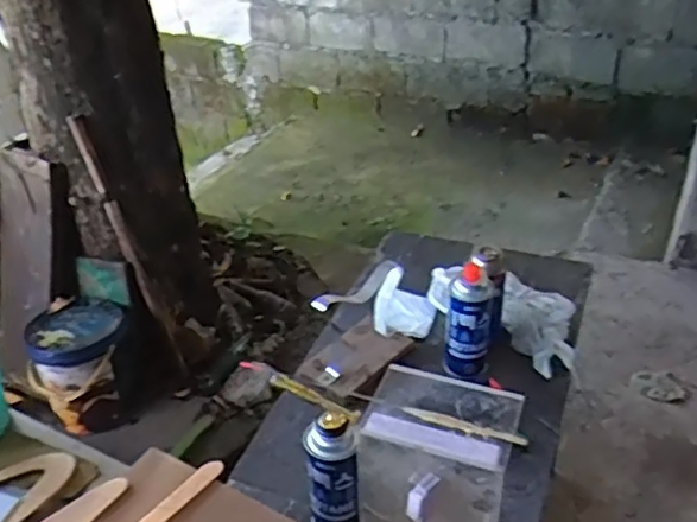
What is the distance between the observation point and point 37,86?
60.02 inches

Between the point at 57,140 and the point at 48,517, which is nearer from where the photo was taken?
the point at 48,517

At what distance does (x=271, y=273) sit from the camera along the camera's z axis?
2.12 meters

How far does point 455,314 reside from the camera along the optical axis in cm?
110.1

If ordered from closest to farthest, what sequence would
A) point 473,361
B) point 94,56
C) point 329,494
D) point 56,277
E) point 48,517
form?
point 48,517 < point 329,494 < point 473,361 < point 94,56 < point 56,277

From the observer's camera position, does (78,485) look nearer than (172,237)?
Yes

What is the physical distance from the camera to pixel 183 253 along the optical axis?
1808mm

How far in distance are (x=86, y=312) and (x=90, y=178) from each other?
304 mm

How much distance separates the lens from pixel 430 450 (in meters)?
0.77

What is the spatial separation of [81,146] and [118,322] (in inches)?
15.41

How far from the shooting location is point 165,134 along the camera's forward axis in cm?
164.9

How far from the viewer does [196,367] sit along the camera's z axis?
1764 mm

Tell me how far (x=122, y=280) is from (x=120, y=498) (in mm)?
960

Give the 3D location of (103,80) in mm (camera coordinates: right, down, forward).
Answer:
(-513, -379, 1508)

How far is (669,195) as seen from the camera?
8.841 ft

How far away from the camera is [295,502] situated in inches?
38.53

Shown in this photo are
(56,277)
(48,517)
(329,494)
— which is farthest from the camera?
(56,277)

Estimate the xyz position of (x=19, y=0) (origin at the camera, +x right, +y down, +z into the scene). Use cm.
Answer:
(-66.0, -52.3, 143.7)

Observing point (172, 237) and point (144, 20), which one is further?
point (172, 237)

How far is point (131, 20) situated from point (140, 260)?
531 mm

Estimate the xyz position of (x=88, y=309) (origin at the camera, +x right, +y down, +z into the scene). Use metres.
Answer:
(-0.596, 0.110, 1.647)

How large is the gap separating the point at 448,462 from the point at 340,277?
141.3 cm

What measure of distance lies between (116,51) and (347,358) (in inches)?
33.34
